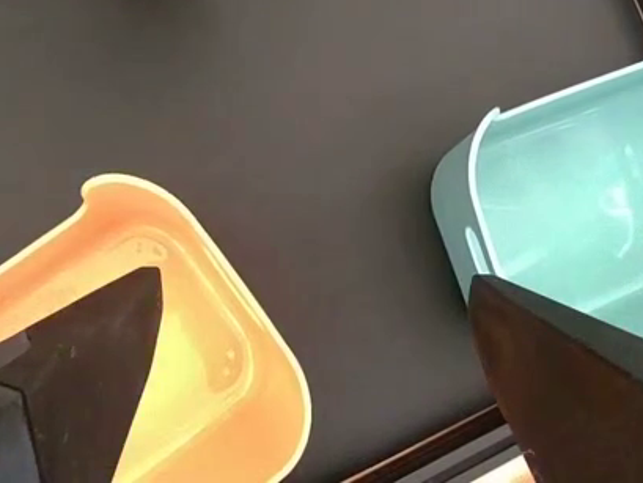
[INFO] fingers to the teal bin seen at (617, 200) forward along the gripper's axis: 19 cm.
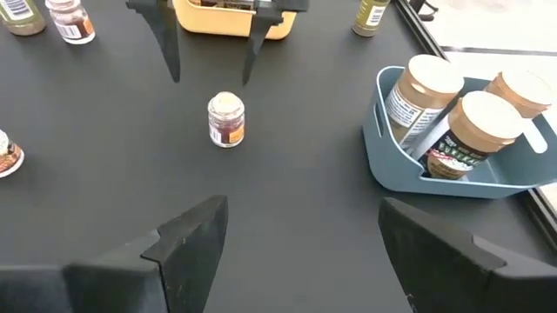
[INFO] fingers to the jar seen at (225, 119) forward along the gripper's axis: 20 cm.
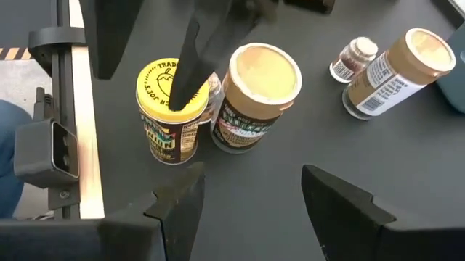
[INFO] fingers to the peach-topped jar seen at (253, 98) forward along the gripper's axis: 7 cm.
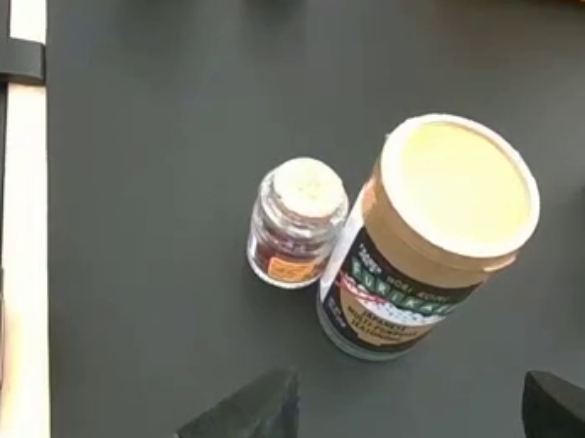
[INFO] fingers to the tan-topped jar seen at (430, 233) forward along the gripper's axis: 7 cm.
